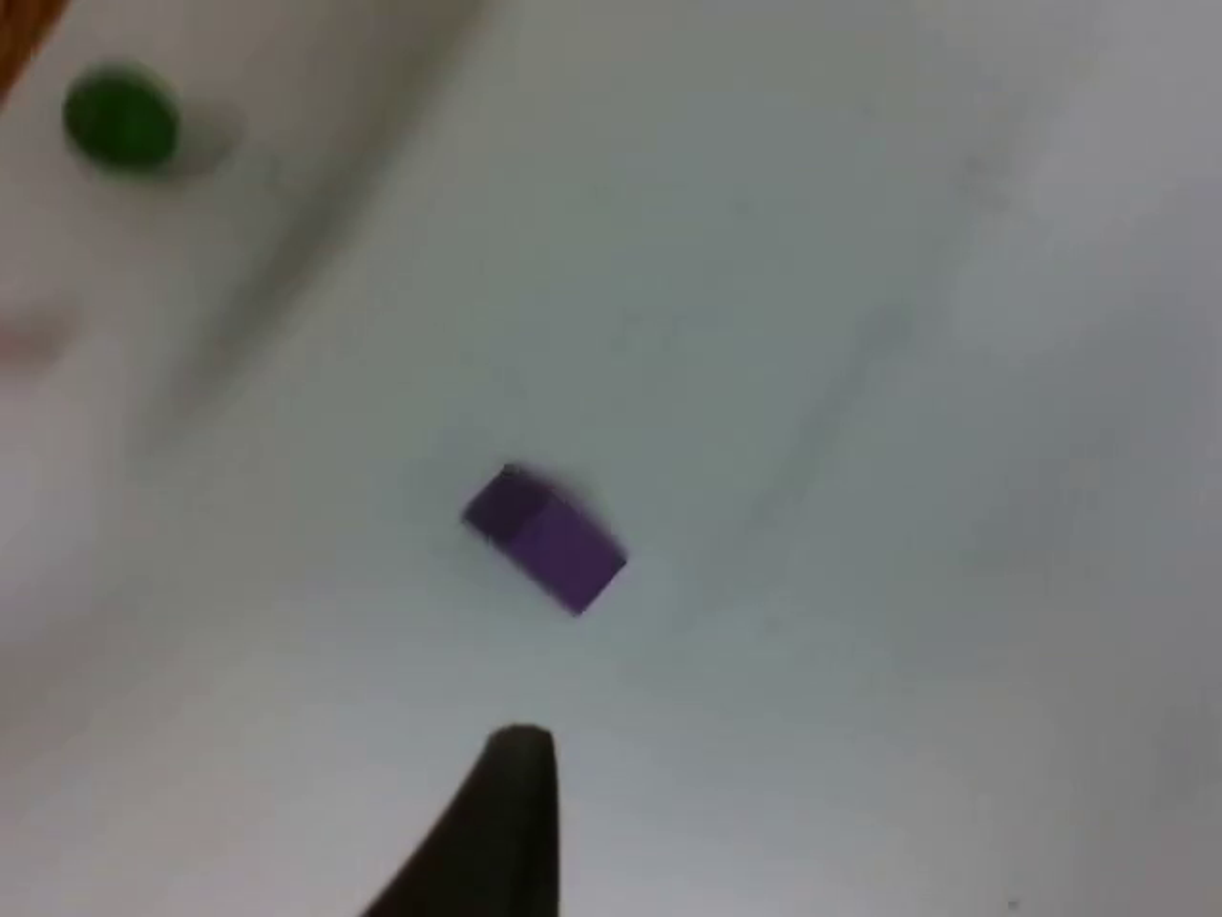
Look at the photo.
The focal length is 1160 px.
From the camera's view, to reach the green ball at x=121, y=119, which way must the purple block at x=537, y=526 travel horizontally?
Left.

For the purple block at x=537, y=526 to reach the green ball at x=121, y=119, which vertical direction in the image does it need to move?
Up.

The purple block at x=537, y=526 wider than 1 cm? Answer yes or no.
Yes.

